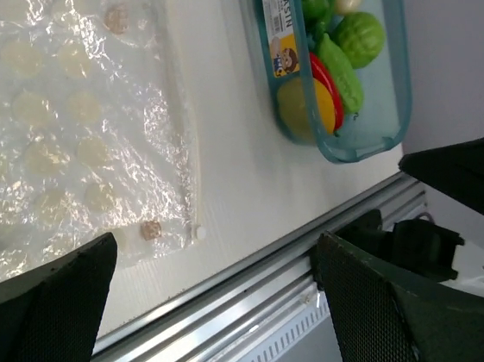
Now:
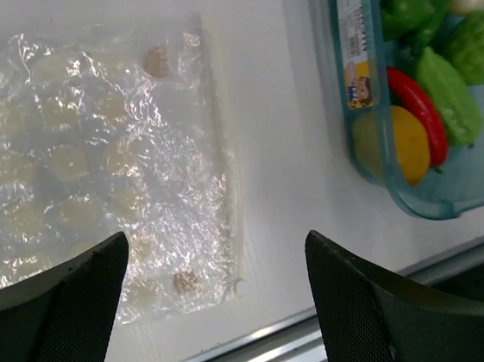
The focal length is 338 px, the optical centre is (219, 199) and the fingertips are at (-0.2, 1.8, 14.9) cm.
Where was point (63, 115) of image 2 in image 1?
[26, 58]
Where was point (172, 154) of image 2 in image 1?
[132, 107]
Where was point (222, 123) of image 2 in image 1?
[177, 80]
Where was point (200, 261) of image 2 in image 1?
[163, 210]
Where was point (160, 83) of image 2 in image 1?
[119, 38]
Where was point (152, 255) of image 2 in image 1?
[119, 205]
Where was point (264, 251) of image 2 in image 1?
[217, 199]
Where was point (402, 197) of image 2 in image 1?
[324, 144]
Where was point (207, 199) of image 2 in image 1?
[166, 151]
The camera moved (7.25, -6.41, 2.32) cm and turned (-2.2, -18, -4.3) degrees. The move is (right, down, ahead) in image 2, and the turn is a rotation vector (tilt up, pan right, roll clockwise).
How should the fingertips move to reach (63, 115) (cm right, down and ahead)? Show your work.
In image 1: (26, 58)
Lens distortion: small
Without the rotation = (26, 58) rotated by (2.2, 18, 4.3) degrees = (157, 50)
Parallax in x = 157 - 63 = 94 px
Pixels from centre = 157 - 219 = -62 px
Depth = (focal length * move right - pixels from centre * move ahead) / parallax = (338 * 7.25 - (-62) * 2.32) / 94 = (2450.5 - (-143.84)) / 94 = 2594.34 / 94 = 27.6 cm
Right of the camera ≈ -12.9 cm
Down from the camera ≈ -6.9 cm
From the fingertips = (right, down, depth) - fingertips = (-12.9, -6.9, 27.6) - (-0.2, 1.8, 14.9) = (-12.7, -8.7, 12.7) cm
Between the fingers? no
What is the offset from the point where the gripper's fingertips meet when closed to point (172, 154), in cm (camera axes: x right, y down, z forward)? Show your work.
In image 1: (132, 107)
Lens distortion: small
Without the rotation = (132, 107) rotated by (2.2, 18, 4.3) degrees = (247, 93)
Parallax in x = 247 - 172 = 75 px
Pixels from centre = 247 - 219 = 28 px
Depth = (focal length * move right - pixels from centre * move ahead) / parallax = (338 * 7.25 - 28 * 2.32) / 75 = (2450.5 - 64.96) / 75 = 2385.54 / 75 = 31.8 cm
Right of the camera = (x - centre x) * depth / focal length = (172 - 219) * 31.8 / 338 = -4.4 cm
Down from the camera = (y - centre y) * depth / focal length = (154 - 199) * 31.8 / 338 = -4.2 cm
From the fingertips = (right, down, depth) - fingertips = (-4.4, -4.2, 31.8) - (-0.2, 1.8, 14.9) = (-4.2, -6.0, 16.9) cm
Between the fingers? no
